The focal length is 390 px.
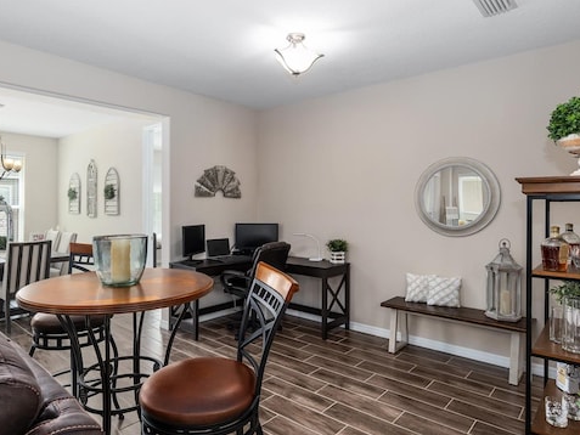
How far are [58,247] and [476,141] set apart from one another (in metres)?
5.56

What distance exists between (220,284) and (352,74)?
2.79 meters

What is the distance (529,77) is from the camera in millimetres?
3287

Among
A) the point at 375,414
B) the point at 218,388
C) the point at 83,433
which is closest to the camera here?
the point at 83,433

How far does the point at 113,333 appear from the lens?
4088 mm

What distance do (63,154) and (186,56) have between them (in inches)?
198

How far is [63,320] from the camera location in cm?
192

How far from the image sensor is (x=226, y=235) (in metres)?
4.85

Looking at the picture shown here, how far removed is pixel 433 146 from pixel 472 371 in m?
2.00

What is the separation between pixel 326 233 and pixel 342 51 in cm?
205

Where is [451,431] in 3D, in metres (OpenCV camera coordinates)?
(0.97, 1.29, 2.46)

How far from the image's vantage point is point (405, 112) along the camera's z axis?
3941mm

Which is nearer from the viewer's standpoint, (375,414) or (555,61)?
(375,414)

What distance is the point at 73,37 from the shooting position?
2.80 meters

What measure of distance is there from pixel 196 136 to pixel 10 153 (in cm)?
436

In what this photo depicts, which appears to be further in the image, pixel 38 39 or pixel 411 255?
pixel 411 255

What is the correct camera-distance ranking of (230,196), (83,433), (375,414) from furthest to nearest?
(230,196) → (375,414) → (83,433)

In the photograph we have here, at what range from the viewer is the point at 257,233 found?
15.5 ft

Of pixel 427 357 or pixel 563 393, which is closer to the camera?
pixel 563 393

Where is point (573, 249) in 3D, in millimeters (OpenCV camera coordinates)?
(1411, 158, 2060)

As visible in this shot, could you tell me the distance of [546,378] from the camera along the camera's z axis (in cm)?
240

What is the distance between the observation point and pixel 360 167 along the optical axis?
13.9 ft

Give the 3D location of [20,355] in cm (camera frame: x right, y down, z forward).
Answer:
(-73, 37, 102)
